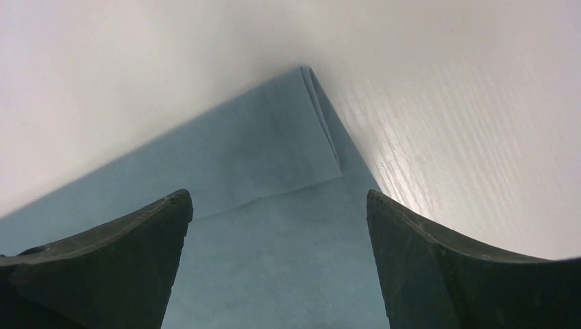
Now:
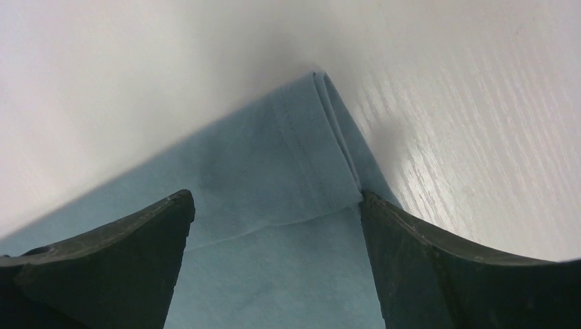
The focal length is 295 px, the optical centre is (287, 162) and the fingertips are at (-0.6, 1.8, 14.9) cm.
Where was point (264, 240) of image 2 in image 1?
[255, 211]
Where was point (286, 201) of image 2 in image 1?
[276, 175]
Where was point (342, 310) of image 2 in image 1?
[323, 272]
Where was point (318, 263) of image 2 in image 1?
[303, 230]
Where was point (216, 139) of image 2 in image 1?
[215, 122]
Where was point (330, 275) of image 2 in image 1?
[313, 241]
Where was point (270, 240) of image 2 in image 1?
[261, 210]
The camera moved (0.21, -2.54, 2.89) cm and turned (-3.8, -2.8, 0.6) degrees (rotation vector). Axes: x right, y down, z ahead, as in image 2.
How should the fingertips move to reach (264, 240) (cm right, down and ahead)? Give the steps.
Same point in image 1: (255, 211)
Lens distortion: small
Corrected for the turn = (255, 211) rotated by (3.8, 2.8, -0.6) degrees = (270, 191)
Shift in y = 191 − 240 = -49 px
Pixels from centre = 191 − 162 = 29 px
Depth = (focal length × move down − pixels from centre × move ahead) ÷ shift = (295 × (-2.54) − 29 × 2.89) ÷ (-49) = (-749.3 − 83.81) ÷ (-49) = -833.11 ÷ (-49) = 17.0 cm
Right of the camera = (x − centre x) × depth ÷ focal length = (264 − 287) × 17.0 ÷ 295 = -1.3 cm
Down from the camera = (y − centre y) × depth ÷ focal length = (240 − 162) × 17.0 ÷ 295 = 4.5 cm
From the fingertips = (right, down, depth) − fingertips = (-1.3, 4.5, 17.0) − (-0.6, 1.8, 14.9) = (-0.7, 2.7, 2.1) cm
Would the fingertips close on that exact spot? no
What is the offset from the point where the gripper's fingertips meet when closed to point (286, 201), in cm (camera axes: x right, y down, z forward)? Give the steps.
Same point in image 1: (276, 175)
Lens distortion: small
Corrected for the turn = (276, 175) rotated by (3.8, 2.8, -0.6) degrees = (290, 155)
Shift in y = 155 − 201 = -46 px
Pixels from centre = 155 − 162 = -7 px
Depth = (focal length × move down − pixels from centre × move ahead) ÷ shift = (295 × (-2.54) − (-7) × 2.89) ÷ (-46) = (-749.3 − (-20.23)) ÷ (-46) = -729.07 ÷ (-46) = 15.8 cm
Right of the camera = (x − centre x) × depth ÷ focal length = (286 − 287) × 15.8 ÷ 295 = -0.1 cm
Down from the camera = (y − centre y) × depth ÷ focal length = (201 − 162) × 15.8 ÷ 295 = 2.1 cm
From the fingertips = (right, down, depth) − fingertips = (-0.1, 2.1, 15.8) − (-0.6, 1.8, 14.9) = (0.5, 0.3, 0.9) cm
Would the fingertips close on that exact spot? yes
